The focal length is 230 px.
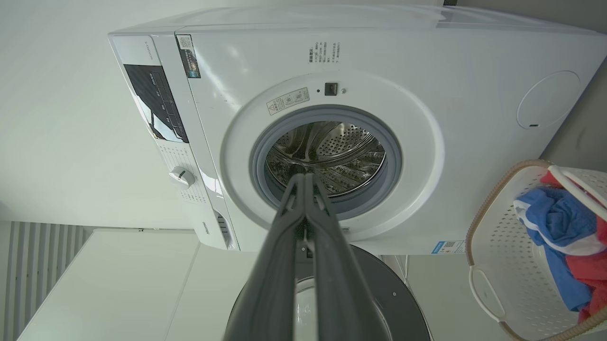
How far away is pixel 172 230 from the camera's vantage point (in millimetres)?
1545

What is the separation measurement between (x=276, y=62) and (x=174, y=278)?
4.383 ft

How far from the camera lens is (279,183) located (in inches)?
24.18

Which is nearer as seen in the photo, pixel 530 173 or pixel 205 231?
pixel 530 173

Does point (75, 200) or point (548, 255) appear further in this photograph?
point (75, 200)

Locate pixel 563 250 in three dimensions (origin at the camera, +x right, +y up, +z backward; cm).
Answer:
(38.6, -12.3, -32.5)

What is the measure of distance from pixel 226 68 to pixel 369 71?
0.231 meters

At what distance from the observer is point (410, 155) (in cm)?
49.9

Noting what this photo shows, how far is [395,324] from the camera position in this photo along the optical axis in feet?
1.708

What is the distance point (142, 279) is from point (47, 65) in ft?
3.592

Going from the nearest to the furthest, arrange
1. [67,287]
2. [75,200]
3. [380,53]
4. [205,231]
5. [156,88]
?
[380,53]
[156,88]
[205,231]
[67,287]
[75,200]

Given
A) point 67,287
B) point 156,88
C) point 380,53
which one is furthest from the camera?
point 67,287

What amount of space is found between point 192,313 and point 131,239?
0.747 m

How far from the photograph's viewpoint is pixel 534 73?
1.218 ft

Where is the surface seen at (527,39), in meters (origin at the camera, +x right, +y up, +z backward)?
(0.344, 0.196, -0.340)

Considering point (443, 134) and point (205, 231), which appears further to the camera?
point (205, 231)

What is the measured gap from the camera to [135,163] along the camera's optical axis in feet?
3.993

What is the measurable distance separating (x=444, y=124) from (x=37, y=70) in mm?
1483

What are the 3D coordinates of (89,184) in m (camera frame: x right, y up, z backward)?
(-1.227, -0.101, -1.330)

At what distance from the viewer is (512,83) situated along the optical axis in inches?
15.05

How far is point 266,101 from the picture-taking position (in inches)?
17.00

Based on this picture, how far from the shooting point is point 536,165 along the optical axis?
1.208ft

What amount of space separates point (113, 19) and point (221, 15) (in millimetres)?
600
